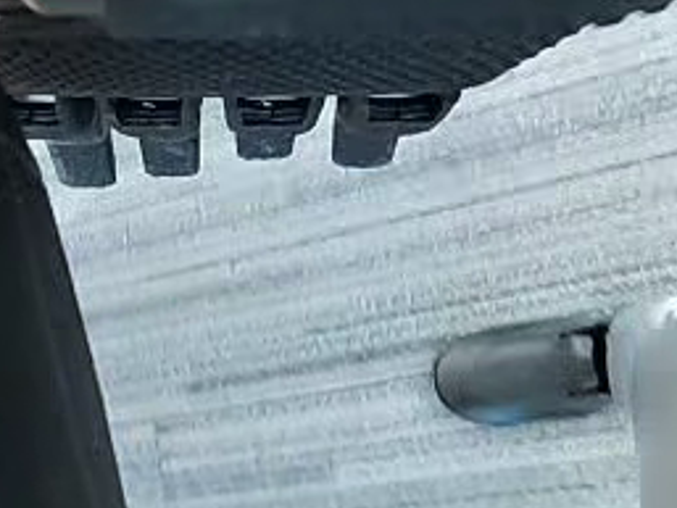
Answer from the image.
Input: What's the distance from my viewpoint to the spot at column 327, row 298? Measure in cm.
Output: Its depth is about 60.7 centimeters.
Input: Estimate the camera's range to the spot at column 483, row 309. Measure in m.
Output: The depth is 0.580 meters.
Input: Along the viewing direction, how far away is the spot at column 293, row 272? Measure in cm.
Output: About 61.6 centimeters.
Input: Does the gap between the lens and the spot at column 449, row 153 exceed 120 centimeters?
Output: No.
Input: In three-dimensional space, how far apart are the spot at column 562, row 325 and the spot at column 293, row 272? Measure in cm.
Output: Approximately 19.7 centimeters.
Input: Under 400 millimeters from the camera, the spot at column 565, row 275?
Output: No.
